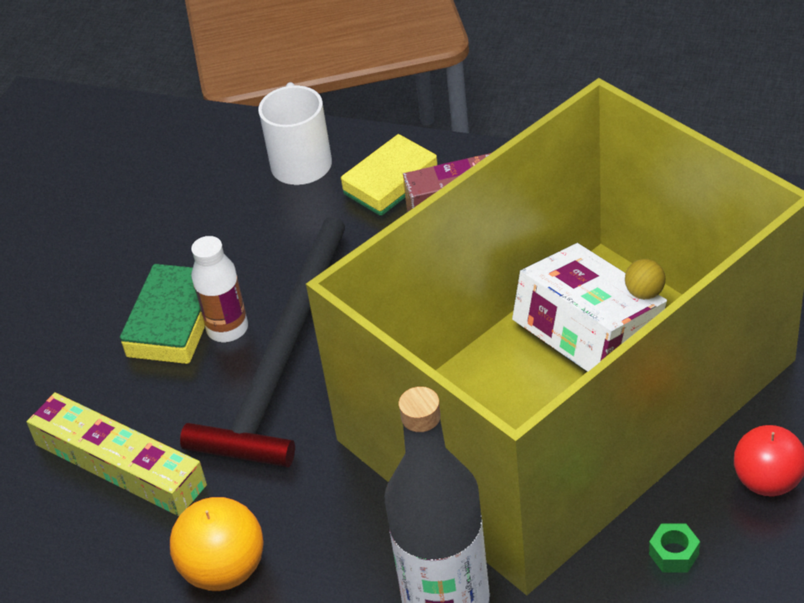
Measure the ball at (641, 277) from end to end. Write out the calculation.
True size ≈ 3.9 cm
Edges: (626, 270), (662, 288)
Size in the image = √((662 - 626)² + (288 - 270)²) = 40 px
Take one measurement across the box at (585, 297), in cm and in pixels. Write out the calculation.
True size ≈ 10.3 cm
Edges: (552, 347), (609, 264)
Size in the image = √((609 - 552)² + (347 - 264)²) = 101 px
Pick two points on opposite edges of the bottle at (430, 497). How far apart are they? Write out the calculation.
True size ≈ 7.4 cm
Edges: (385, 502), (478, 492)
Size in the image = √((478 - 385)² + (502 - 492)²) = 94 px
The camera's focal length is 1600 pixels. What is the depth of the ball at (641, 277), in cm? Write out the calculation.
Depth = focal length × true size / size in the image = 1600 × 3.9 / 40 = 156.0 cm
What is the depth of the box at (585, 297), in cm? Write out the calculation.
Depth = focal length × true size / size in the image = 1600 × 10.3 / 101 = 163.2 cm
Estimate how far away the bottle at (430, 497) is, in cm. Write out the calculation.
Depth = focal length × true size / size in the image = 1600 × 7.4 / 94 = 126.0 cm
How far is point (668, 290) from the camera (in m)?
1.668
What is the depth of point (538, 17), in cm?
338.4
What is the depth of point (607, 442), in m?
1.390
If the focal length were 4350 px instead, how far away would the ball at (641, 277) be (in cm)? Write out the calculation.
Depth = focal length × true size / size in the image = 4350 × 3.9 / 40 = 424.1 cm
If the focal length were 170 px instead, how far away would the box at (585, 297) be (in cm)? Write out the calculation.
Depth = focal length × true size / size in the image = 170 × 10.3 / 101 = 17.3 cm
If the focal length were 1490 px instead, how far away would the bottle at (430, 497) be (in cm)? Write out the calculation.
Depth = focal length × true size / size in the image = 1490 × 7.4 / 94 = 117.3 cm
